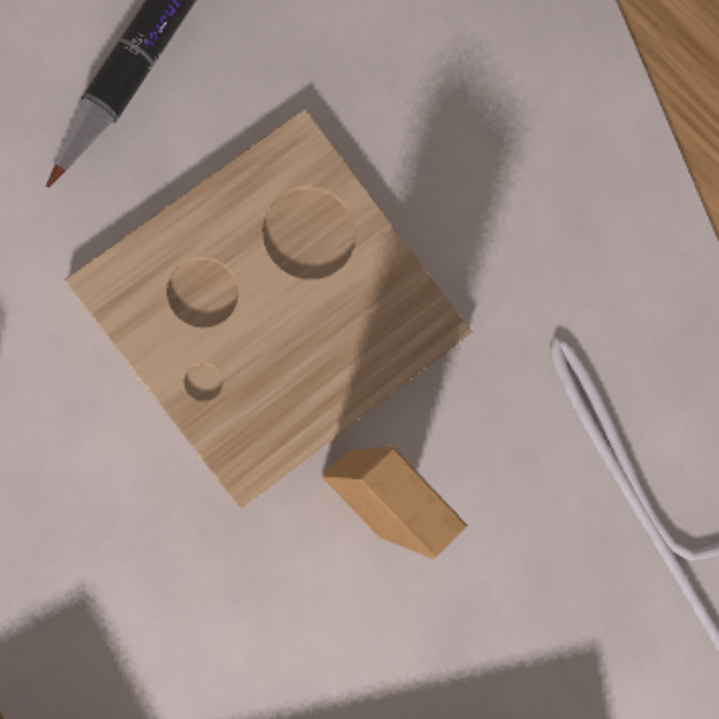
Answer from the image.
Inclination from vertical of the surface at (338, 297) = 90°
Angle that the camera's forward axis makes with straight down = 10°
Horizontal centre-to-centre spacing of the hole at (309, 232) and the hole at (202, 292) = 5cm
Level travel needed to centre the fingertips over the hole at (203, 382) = 9cm
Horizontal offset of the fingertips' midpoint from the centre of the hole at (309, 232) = 15cm
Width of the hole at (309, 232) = 4cm
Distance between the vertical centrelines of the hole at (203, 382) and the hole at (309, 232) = 7cm
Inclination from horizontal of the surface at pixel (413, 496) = 0°
